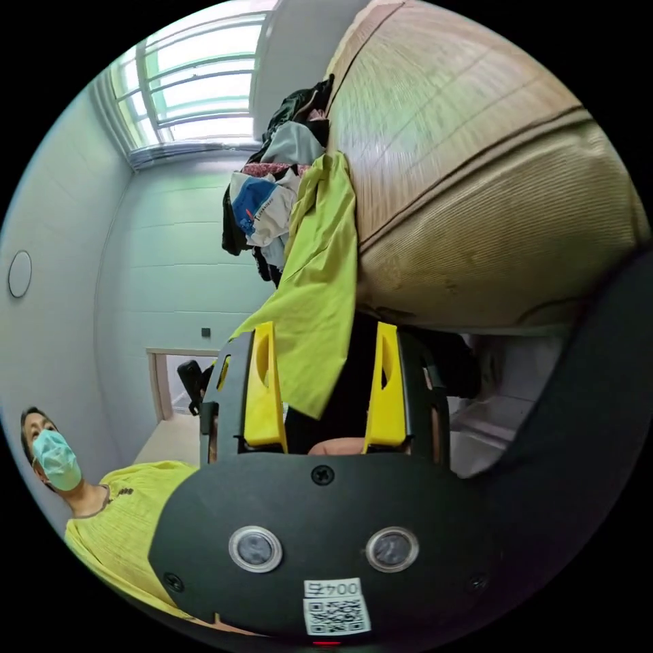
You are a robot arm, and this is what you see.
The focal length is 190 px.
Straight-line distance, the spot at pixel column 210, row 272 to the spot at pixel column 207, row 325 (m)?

approx. 0.67 meters

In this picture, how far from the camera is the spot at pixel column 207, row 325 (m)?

approx. 2.10 meters

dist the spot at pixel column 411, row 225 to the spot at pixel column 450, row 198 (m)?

approx. 0.05 meters

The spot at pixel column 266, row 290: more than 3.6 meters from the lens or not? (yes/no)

no

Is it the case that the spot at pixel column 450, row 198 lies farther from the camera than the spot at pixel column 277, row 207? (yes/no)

no

